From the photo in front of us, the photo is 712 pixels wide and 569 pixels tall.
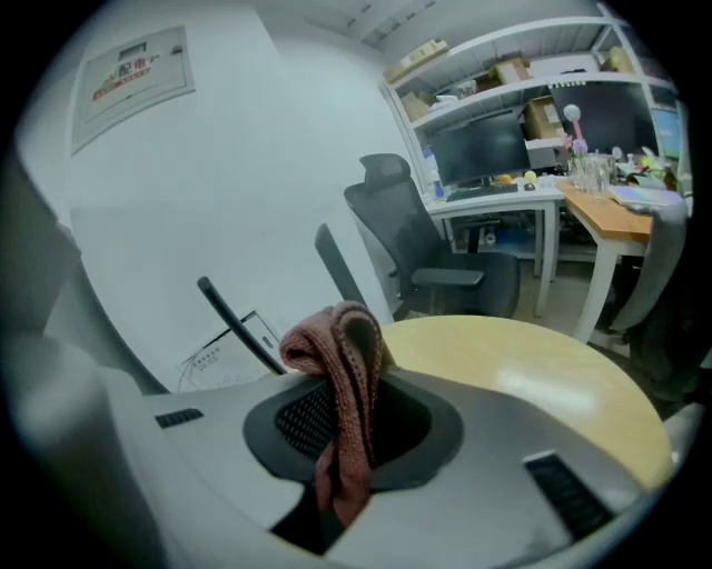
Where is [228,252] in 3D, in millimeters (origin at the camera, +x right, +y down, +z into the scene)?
(-369, -81, 410)

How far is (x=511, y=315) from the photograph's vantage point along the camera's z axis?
50.5 centimetres

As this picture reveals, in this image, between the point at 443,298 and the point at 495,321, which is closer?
the point at 495,321

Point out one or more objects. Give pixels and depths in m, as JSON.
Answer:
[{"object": "pinkish-brown knitted cloth", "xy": [342, 406], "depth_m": 0.079}]

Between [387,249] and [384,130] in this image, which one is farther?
[384,130]

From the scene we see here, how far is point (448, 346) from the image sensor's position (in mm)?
232

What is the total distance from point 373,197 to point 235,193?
559 millimetres

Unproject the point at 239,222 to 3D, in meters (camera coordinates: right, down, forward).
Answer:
(-0.345, -0.172, 0.420)

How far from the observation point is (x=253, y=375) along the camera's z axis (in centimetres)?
44.9

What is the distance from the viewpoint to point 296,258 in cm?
54.3

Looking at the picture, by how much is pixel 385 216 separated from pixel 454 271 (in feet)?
1.368

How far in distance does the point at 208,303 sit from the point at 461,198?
128.8 cm

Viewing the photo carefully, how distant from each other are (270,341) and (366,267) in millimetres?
484

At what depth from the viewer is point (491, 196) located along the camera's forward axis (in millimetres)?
705

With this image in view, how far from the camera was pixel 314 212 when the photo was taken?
56.8 cm

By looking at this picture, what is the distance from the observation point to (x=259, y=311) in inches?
18.84

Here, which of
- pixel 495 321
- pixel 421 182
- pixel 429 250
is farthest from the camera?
pixel 421 182

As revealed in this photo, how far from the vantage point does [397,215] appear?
79.6 cm
